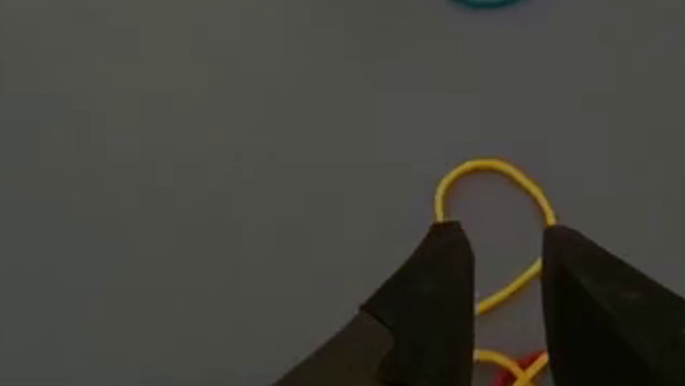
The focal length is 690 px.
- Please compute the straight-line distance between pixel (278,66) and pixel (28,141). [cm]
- 8.2 cm
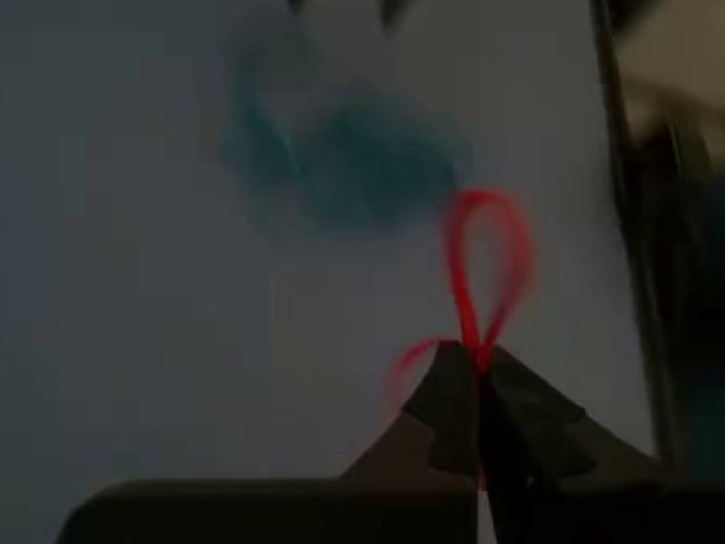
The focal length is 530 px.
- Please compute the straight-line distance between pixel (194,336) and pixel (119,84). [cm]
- 13.3 cm
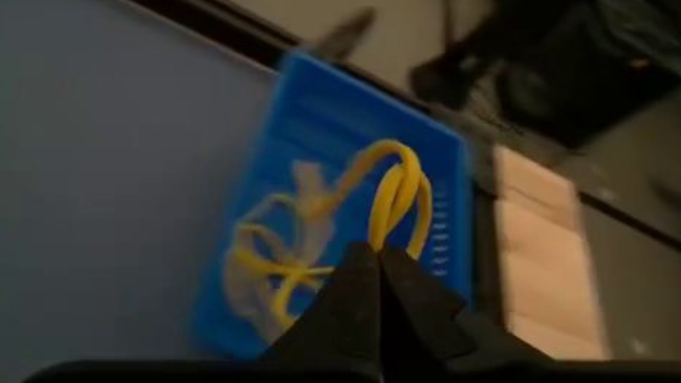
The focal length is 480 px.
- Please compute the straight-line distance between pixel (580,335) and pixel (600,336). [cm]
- 2.3 cm
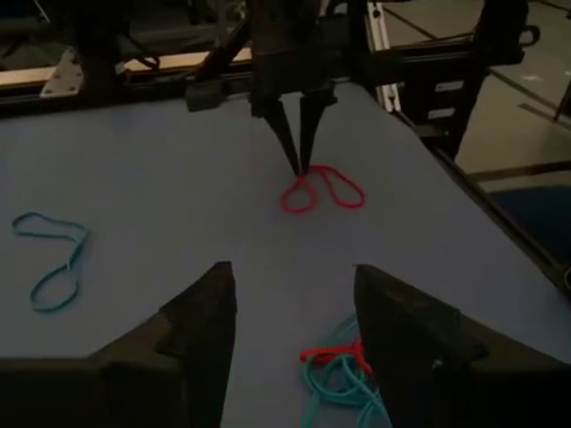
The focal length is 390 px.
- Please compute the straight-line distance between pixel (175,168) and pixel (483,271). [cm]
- 29.8 cm
